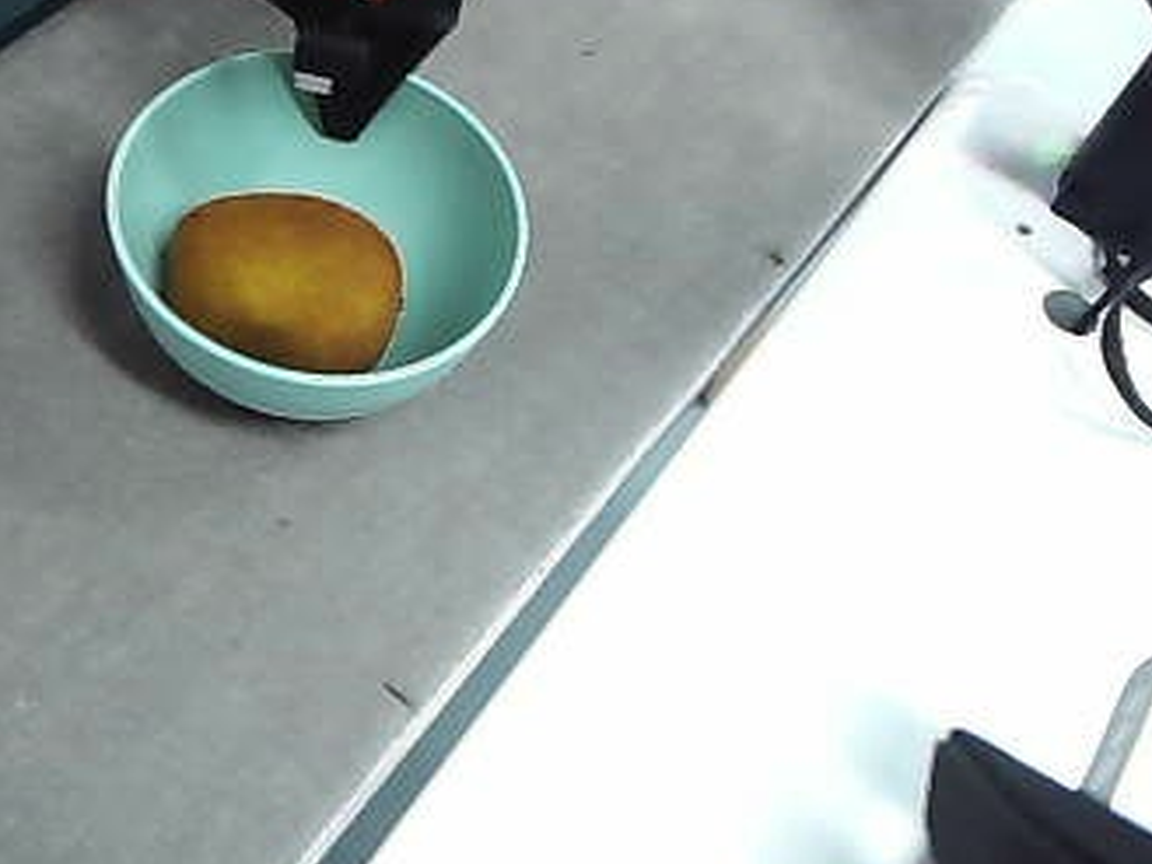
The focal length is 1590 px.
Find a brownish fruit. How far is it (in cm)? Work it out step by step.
Location: (288, 278)
Opposite edges: (168, 252), (400, 304)
Apparent size = √((400 - 168)² + (304 - 252)²) = 238 px
True size ≈ 7.0 cm
Distance = focal length · true size / apparent size = 1590 · 7.0 / 238 = 46.8 cm
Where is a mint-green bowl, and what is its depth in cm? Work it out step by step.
Location: (428, 173)
Opposite edges: (107, 206), (521, 276)
Apparent size = √((521 - 107)² + (276 - 206)²) = 420 px
True size ≈ 12.1 cm
Distance = focal length · true size / apparent size = 1590 · 12.1 / 420 = 45.8 cm
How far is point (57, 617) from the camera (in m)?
0.427
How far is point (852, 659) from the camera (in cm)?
46.3
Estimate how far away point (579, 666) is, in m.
0.448
